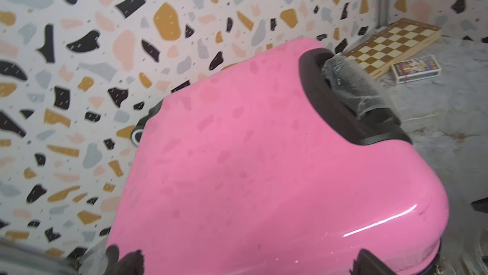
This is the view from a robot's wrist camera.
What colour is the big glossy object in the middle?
It is bright pink.
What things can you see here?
I can see a glossy pink case with black trim, a clear plastic wrapper, a checkered game board, a small box and a speckled terrazzo-patterned surface.
Whether the spot at x=351, y=92 is to the gripper's right. (yes/no)
yes
100 mm forward along the gripper axis — would that still leave it short of the spot at x=351, y=92? (yes/no)
yes
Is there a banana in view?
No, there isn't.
